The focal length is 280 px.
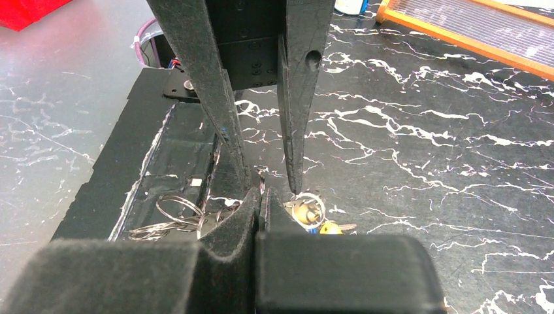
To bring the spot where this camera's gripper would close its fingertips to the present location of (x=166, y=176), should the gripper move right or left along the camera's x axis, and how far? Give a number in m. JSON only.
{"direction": "left", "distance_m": 0.110}

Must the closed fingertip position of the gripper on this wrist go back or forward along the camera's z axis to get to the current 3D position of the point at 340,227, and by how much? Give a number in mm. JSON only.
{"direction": "forward", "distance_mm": 129}

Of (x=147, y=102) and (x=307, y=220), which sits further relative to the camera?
(x=147, y=102)

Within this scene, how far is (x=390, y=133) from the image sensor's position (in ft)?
1.154

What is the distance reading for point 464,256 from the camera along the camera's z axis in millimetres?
267

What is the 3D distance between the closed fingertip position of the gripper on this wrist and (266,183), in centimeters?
15.2

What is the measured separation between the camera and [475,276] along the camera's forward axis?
25.7 cm

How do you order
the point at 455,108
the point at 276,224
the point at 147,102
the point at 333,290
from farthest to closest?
the point at 455,108 > the point at 147,102 > the point at 276,224 > the point at 333,290

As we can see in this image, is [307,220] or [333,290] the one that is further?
[307,220]

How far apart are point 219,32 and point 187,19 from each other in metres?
0.031

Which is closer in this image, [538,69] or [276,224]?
[276,224]

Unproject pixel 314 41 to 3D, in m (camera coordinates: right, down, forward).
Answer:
(0.017, -0.054, 0.129)

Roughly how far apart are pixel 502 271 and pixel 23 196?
1.521ft

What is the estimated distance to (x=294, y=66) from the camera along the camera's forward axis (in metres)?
0.135

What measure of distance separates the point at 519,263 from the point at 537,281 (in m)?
0.018

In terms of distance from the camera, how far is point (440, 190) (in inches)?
12.13

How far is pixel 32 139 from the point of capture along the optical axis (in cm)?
31.5

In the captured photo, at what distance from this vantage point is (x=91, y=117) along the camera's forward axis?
0.337 m

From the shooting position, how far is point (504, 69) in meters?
0.445

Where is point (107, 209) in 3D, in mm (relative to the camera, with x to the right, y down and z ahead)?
(-164, 48, 271)

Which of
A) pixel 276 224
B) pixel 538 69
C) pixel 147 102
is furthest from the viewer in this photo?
pixel 538 69

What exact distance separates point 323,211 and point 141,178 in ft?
0.626

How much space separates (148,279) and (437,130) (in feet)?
1.305

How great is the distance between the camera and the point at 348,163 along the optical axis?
1.054 ft

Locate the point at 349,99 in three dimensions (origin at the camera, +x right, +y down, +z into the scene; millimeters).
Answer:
(97, -82, 383)

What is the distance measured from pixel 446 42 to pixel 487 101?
0.144 meters

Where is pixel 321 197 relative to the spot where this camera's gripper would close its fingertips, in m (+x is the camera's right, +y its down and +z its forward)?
(0.053, 0.021, 0.145)
